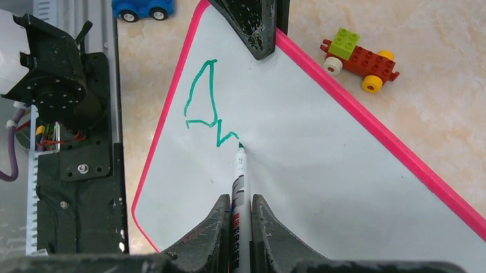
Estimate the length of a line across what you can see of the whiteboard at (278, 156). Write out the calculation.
Physical size: about 21.8 cm
Endpoints: (160, 119), (485, 221)
Apparent size = sqrt((485 - 160)^2 + (221 - 119)^2) = 341 px
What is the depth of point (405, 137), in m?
0.41
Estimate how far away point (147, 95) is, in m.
0.44
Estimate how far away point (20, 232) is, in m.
0.38
